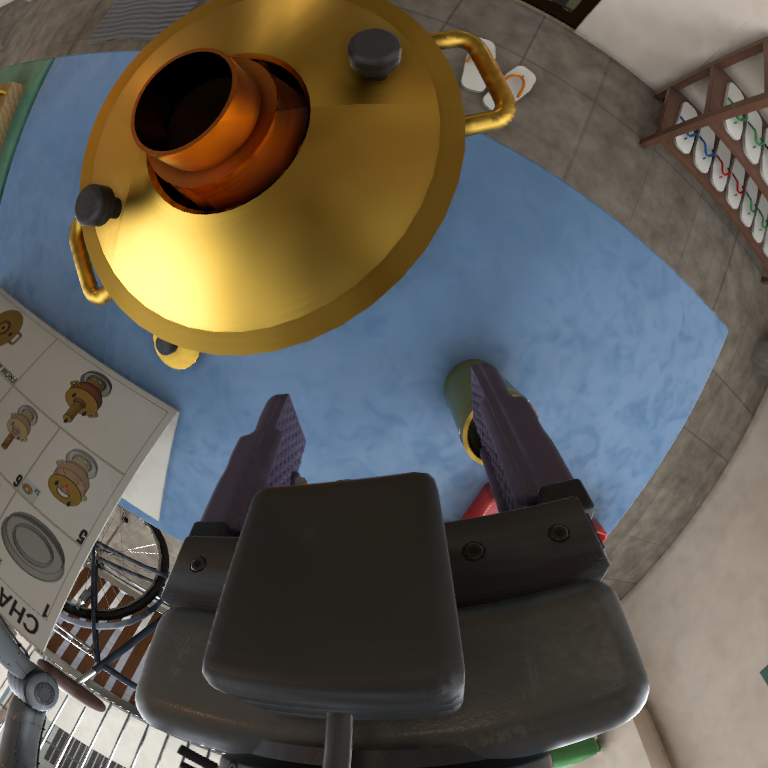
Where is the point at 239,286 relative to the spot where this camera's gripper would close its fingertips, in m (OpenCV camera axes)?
(-0.067, -0.055, -0.005)

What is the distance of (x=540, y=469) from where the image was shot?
0.089m

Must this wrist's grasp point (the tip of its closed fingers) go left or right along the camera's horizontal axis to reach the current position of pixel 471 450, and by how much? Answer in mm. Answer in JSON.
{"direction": "right", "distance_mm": 64}

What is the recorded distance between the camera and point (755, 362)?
107.5 cm

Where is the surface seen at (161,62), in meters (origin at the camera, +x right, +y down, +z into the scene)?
(-0.123, -0.178, 0.111)

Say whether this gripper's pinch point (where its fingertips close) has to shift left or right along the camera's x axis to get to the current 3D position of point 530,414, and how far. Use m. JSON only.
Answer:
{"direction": "right", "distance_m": 0.049}

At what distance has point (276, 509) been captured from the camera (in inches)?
2.04

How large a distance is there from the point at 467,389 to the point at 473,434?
0.158 ft

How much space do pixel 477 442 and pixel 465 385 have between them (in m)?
0.048

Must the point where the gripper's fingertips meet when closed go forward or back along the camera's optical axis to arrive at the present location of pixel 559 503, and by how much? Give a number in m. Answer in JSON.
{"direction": "back", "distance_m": 0.091}

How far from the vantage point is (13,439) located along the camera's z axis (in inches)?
9.11

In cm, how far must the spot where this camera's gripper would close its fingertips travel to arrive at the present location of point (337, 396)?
19.1

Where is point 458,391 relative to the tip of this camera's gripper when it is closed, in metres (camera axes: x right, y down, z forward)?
(0.060, -0.004, 0.125)

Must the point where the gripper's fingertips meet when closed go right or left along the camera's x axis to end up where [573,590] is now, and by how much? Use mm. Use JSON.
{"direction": "right", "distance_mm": 34}

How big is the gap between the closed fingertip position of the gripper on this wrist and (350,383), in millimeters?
184

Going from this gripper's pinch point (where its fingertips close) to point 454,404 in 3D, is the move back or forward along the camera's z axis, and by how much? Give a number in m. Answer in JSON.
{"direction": "forward", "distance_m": 0.124}

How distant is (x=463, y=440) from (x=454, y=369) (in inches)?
3.82

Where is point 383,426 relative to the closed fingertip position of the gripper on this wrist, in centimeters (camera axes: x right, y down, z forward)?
(0.0, 3.3, 19.5)

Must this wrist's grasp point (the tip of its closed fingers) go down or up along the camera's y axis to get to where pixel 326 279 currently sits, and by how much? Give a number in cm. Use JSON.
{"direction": "up", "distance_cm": 5.7}

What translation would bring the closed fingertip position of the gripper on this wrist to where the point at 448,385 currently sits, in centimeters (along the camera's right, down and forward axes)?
(5.8, -0.8, 16.0)
